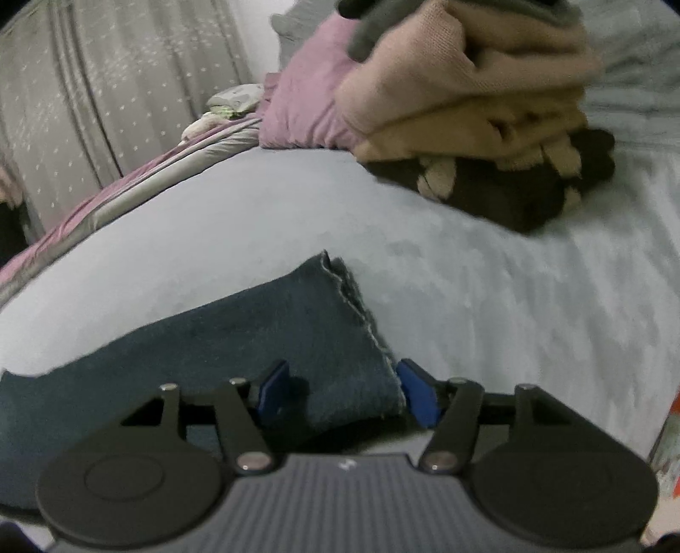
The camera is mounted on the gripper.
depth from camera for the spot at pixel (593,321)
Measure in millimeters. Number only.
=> 143
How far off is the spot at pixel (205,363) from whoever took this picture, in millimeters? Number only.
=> 172
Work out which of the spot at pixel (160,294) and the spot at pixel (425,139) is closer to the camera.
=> spot at pixel (425,139)
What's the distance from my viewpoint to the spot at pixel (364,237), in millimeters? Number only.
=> 294
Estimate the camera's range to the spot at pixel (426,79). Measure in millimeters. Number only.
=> 183
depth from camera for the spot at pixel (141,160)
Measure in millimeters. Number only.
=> 1871
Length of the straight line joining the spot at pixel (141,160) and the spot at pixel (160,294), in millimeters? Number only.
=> 2292
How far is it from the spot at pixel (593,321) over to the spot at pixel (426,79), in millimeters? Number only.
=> 194
